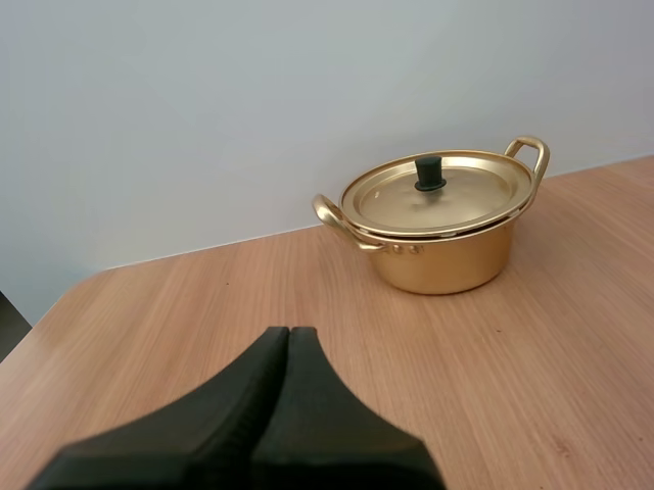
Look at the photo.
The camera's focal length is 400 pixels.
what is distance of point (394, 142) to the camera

About 46.4 centimeters

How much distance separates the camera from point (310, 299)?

About 37.8 centimeters

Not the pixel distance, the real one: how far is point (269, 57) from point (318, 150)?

About 11.2 centimeters

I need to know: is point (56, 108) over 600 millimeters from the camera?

No

